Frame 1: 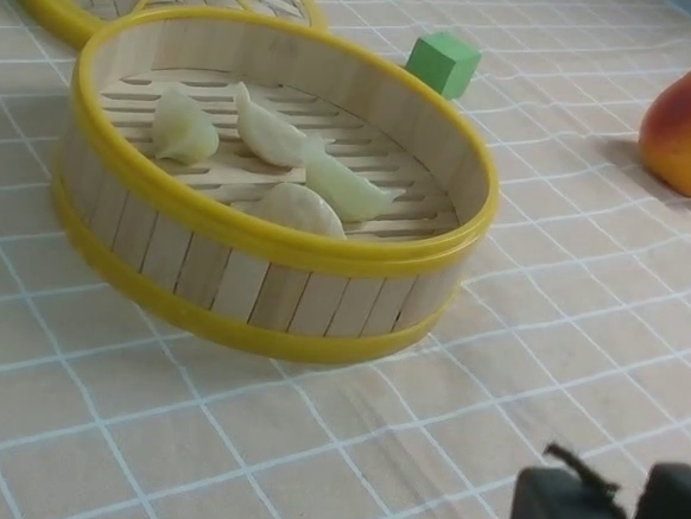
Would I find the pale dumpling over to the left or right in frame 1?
left

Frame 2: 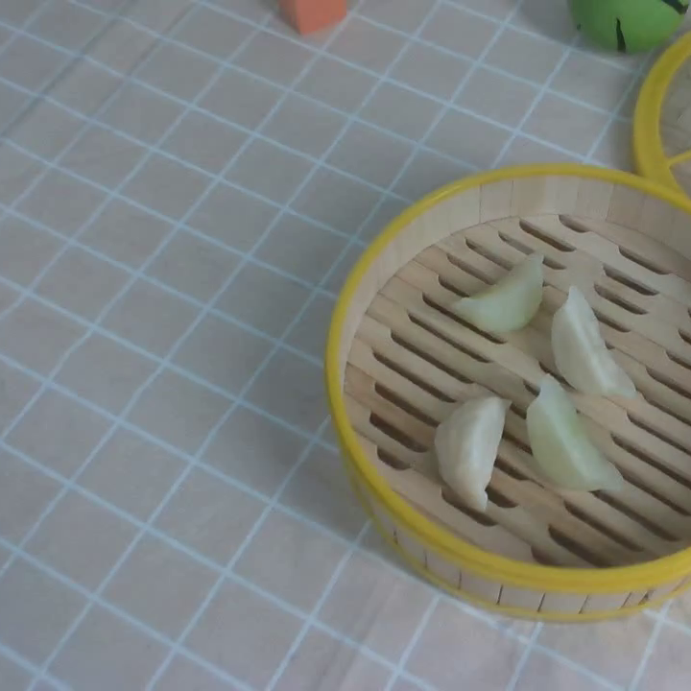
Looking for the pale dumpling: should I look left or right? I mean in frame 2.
right

